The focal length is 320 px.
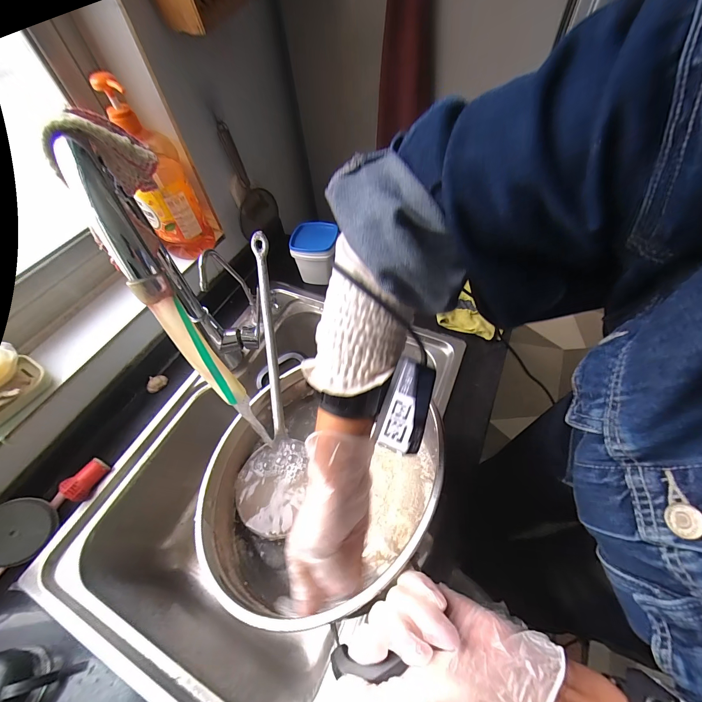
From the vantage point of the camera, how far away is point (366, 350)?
0.239 metres

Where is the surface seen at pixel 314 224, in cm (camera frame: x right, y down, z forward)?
(-7.6, -26.1, 65.3)

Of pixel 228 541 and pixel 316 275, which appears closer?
pixel 228 541

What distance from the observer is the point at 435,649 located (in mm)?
199

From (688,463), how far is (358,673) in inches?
9.14

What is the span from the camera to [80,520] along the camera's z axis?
0.462 m

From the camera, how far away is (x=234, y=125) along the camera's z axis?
790 mm

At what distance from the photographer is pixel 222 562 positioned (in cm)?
32.6

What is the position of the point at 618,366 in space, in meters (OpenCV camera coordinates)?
(0.152, 0.009, 0.180)

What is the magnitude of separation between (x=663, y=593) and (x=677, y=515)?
57 millimetres

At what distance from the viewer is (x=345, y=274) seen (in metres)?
0.232

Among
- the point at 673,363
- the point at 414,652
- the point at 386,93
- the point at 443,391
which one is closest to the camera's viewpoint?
the point at 673,363

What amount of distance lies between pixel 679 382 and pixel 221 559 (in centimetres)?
39.4

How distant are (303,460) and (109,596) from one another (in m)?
0.318

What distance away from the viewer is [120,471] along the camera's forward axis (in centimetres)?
50.2

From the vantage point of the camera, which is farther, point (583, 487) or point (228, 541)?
point (228, 541)

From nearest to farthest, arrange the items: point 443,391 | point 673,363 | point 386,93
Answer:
point 673,363
point 443,391
point 386,93

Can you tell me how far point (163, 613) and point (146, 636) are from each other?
0.079m

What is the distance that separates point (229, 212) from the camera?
630 millimetres

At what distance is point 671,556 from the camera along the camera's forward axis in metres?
0.162

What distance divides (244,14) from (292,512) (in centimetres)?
79.8

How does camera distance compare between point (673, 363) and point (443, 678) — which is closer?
point (673, 363)

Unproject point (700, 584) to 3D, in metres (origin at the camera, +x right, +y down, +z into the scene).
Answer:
(0.168, 0.112, 0.152)
